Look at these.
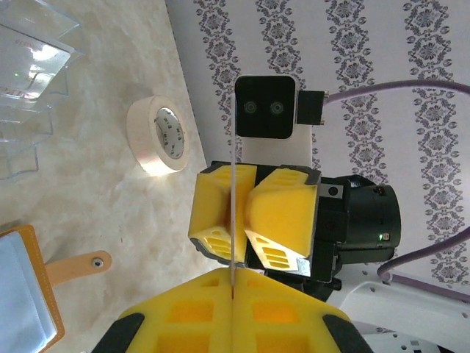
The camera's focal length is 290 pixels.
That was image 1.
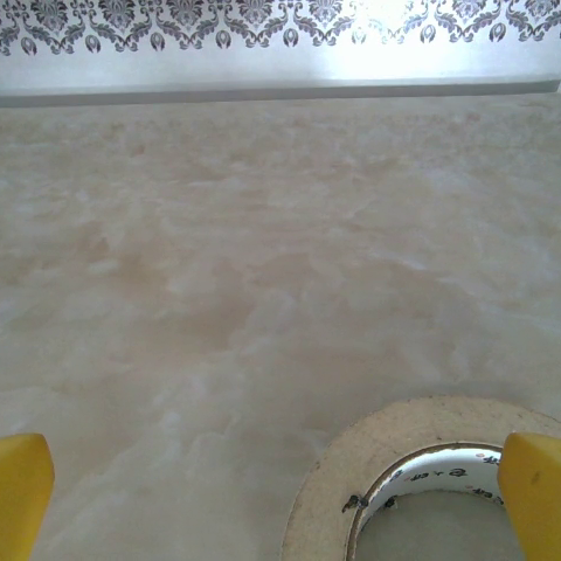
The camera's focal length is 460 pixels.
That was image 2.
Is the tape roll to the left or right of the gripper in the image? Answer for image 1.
left
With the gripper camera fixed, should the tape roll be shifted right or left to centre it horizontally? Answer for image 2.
left
